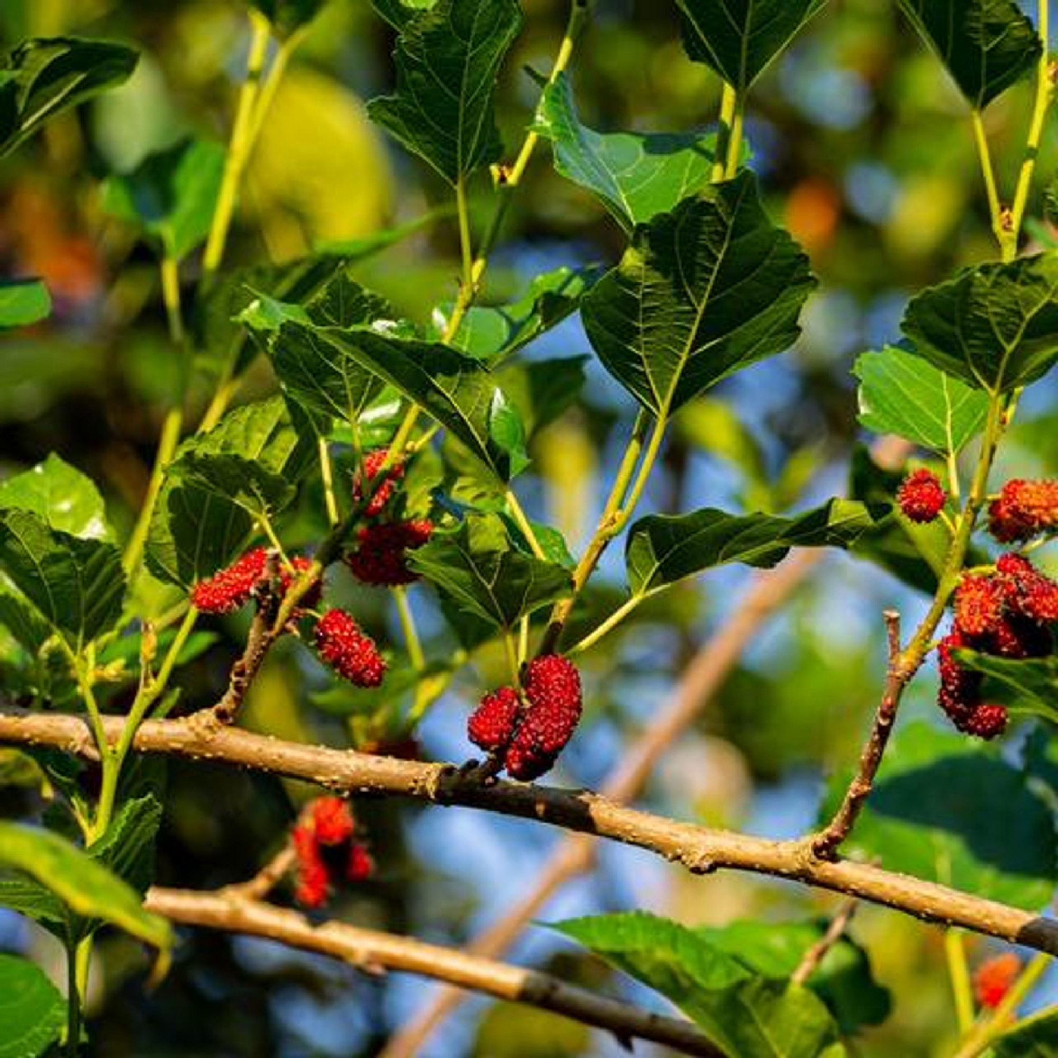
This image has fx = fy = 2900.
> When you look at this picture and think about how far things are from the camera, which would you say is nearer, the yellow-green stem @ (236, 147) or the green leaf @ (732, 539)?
the green leaf
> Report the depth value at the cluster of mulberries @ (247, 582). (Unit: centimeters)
62.7 centimeters
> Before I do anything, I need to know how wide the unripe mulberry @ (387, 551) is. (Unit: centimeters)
1.5 centimeters
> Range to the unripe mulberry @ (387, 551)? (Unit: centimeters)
63.0 centimeters
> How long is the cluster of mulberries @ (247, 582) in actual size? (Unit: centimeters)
2.8 centimeters
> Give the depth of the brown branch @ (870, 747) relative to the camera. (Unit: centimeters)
57.6 centimeters
